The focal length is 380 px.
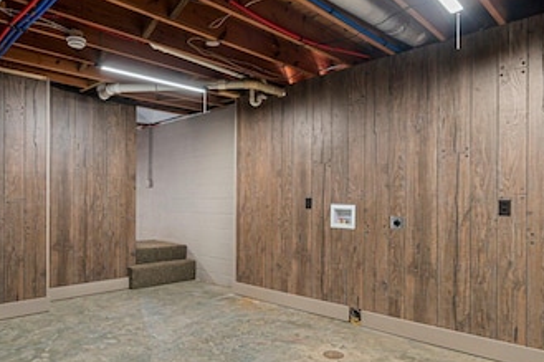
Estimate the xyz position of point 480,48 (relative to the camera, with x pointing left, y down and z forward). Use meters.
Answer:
(-1.61, -1.03, 3.25)

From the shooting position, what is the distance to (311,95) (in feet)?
14.2

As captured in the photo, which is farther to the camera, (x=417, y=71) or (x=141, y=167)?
(x=141, y=167)

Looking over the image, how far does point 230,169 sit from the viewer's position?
5.26 metres

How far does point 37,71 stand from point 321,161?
10.5 feet

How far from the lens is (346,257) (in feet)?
13.0

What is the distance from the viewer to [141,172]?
676 centimetres

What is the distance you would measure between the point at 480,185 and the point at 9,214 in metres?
4.47

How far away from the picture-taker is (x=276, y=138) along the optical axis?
15.3 feet

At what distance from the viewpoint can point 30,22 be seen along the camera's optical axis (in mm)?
2712

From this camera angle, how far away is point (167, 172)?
6299 mm

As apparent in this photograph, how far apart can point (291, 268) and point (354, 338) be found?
1.17m

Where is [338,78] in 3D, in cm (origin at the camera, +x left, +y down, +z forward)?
(-65, -105, 411)

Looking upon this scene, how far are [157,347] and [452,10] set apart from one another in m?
3.24

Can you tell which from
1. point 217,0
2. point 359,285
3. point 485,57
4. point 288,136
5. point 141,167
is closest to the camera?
point 217,0

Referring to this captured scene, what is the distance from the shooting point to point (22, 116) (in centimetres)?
394

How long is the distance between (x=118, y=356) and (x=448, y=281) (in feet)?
9.00

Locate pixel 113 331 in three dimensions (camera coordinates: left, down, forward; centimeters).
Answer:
(148, 139, 332)

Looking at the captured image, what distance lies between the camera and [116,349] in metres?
2.91

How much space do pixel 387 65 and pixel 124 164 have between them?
3.42 meters

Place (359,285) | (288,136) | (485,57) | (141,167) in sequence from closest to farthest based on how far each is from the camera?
(485,57) < (359,285) < (288,136) < (141,167)

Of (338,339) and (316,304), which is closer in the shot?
(338,339)

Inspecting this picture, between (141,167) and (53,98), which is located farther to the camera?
(141,167)
